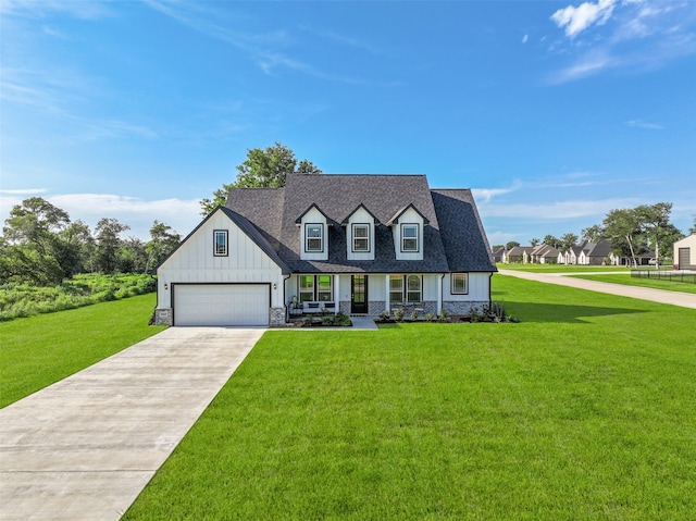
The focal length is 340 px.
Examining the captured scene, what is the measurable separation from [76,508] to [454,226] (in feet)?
66.4

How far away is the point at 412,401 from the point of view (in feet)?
25.9

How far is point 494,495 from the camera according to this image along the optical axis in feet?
16.1

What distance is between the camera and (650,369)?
9992mm

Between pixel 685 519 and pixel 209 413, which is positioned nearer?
pixel 685 519

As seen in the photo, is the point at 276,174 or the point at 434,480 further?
the point at 276,174

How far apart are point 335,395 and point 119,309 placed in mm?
20070

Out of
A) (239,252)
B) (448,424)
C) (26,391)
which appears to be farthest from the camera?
(239,252)

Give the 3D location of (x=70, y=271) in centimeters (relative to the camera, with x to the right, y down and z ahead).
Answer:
(-3457, 135, 4284)

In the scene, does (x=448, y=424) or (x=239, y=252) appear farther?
(x=239, y=252)

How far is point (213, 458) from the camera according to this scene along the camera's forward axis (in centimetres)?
570

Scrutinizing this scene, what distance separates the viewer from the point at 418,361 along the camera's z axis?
10805 millimetres

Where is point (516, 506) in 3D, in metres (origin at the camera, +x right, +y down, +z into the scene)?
(2.30, 3.37, 4.71)

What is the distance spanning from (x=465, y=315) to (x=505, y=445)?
12.9 metres

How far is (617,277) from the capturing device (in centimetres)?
4462

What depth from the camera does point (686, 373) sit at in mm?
9742

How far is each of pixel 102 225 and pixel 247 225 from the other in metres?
59.5

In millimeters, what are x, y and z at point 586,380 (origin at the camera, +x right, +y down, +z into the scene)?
(6363, 3189, 9180)

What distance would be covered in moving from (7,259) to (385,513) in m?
43.8

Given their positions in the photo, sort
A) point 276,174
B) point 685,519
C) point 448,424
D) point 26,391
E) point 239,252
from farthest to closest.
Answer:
point 276,174
point 239,252
point 26,391
point 448,424
point 685,519

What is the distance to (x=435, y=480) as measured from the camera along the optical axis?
5.19 m

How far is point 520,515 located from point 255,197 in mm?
21274

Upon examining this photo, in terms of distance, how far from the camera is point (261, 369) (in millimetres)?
10078
